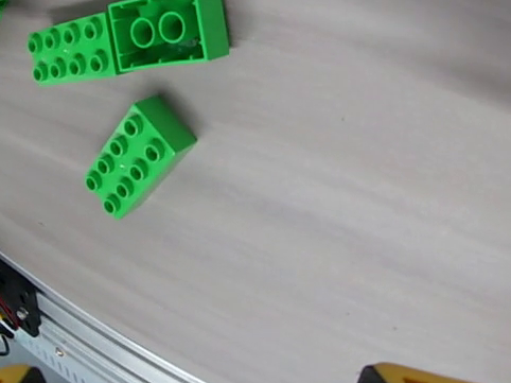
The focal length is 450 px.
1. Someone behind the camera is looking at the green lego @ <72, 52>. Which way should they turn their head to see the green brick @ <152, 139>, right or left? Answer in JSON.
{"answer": "right"}
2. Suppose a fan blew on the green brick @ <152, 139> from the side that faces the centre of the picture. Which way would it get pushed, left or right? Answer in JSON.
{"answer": "left"}
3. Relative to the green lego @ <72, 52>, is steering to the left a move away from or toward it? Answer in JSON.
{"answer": "toward"}
